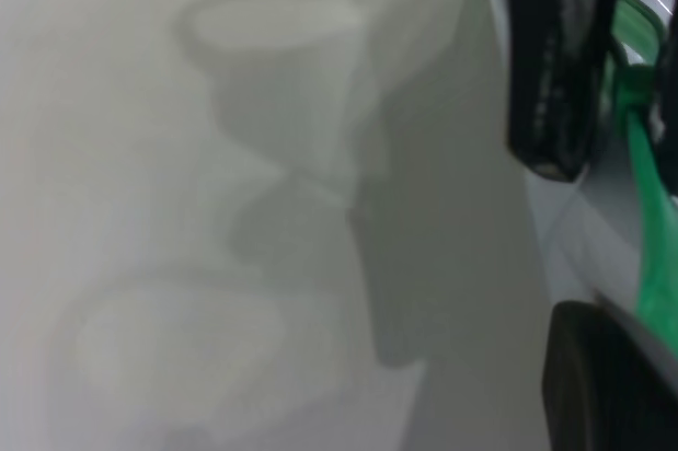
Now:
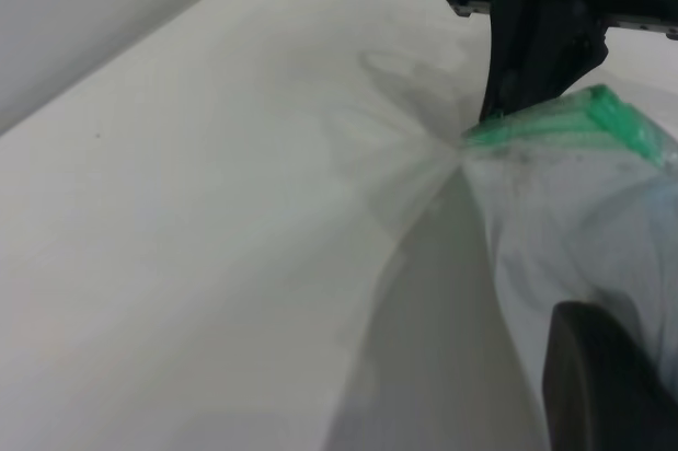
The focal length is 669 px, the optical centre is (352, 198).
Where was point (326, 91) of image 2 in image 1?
out of view
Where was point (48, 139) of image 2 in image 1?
out of view
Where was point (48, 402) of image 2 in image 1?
out of view
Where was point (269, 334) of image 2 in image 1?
[122, 247]
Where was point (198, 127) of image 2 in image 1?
out of view
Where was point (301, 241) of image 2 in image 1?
[153, 97]
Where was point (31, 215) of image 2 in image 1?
out of view
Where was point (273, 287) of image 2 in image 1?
[120, 176]
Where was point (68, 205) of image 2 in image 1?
out of view
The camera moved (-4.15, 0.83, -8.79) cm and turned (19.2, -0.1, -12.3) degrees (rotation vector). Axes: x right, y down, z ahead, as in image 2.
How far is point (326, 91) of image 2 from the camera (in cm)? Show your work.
Match in image 1: out of view, so can't triangulate
Estimated depth: about 38.2 cm
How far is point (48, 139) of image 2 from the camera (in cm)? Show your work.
Match in image 1: out of view, so can't triangulate
Estimated depth: about 32.3 cm
